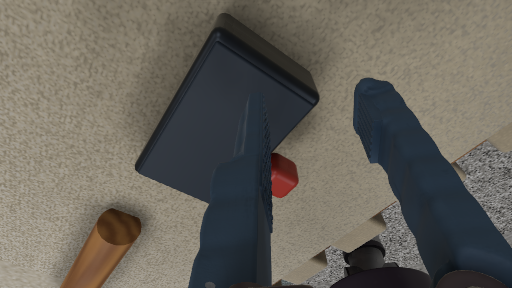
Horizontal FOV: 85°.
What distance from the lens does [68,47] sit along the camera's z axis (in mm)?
267

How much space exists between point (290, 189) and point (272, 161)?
33 mm

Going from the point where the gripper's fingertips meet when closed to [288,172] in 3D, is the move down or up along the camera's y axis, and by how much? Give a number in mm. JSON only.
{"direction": "down", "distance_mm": 50}

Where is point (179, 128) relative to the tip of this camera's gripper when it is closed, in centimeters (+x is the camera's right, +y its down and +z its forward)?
(-7.8, 0.8, 5.3)

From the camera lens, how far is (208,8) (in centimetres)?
24.7

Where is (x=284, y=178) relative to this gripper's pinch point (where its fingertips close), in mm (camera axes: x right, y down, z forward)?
(19, 55, 67)

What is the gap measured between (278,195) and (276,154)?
1.62 inches

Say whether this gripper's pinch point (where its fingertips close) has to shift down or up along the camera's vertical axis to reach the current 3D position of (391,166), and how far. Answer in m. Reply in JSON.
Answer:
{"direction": "down", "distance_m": 0.034}

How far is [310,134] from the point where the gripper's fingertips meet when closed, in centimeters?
14.0

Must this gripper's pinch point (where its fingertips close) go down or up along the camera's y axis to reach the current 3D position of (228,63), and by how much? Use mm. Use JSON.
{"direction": "up", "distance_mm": 40}

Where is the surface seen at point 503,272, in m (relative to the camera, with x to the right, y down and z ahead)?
(0.072, 0.037, 0.082)

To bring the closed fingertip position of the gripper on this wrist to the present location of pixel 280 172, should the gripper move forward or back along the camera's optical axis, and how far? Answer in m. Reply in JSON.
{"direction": "forward", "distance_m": 0.065}

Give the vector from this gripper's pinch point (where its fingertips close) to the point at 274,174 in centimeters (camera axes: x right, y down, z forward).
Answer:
(0.9, 5.1, 6.4)

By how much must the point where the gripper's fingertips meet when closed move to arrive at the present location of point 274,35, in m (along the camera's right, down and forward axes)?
(0.009, -0.079, 0.059)

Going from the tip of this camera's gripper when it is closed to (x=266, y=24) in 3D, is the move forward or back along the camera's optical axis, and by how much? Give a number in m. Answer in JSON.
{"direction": "forward", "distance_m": 0.053}

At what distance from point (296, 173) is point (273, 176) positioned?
0.088 ft

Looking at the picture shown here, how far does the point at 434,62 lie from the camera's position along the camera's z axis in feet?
0.912

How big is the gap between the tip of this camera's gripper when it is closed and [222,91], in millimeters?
52

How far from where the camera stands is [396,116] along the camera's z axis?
14.4cm

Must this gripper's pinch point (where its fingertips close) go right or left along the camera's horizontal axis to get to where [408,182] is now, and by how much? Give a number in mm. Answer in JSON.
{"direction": "right", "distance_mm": 57}
